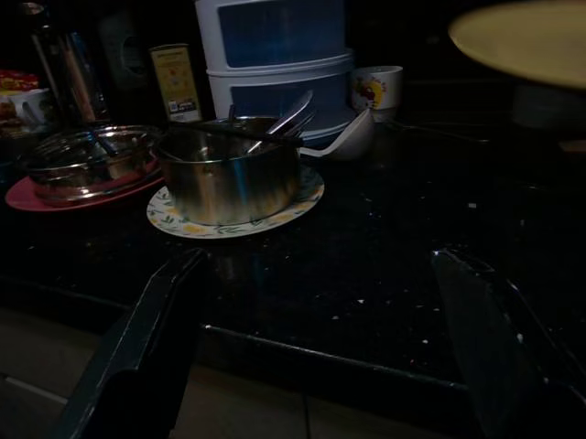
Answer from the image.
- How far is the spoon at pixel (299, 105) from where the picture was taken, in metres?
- 0.407 metres
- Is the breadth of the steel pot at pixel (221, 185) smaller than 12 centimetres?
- yes
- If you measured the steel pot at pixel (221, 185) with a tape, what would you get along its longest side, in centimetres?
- 12.9 centimetres
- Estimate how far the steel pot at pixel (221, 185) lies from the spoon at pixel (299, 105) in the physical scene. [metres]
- 0.140 metres
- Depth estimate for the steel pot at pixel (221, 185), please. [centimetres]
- 33.1 centimetres
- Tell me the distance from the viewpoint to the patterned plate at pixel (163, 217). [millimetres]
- 374 millimetres
